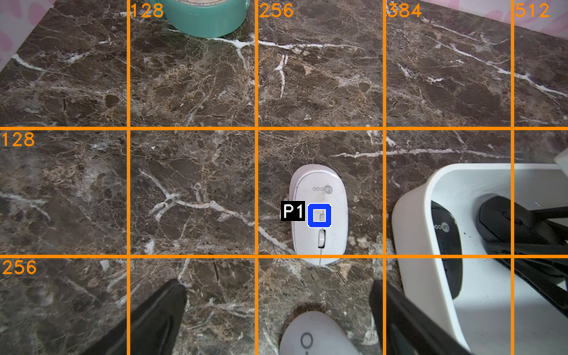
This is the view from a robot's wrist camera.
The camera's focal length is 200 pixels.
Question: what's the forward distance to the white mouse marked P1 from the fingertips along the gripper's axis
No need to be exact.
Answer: Approx. 4 inches.

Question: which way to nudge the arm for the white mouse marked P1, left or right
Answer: Right.

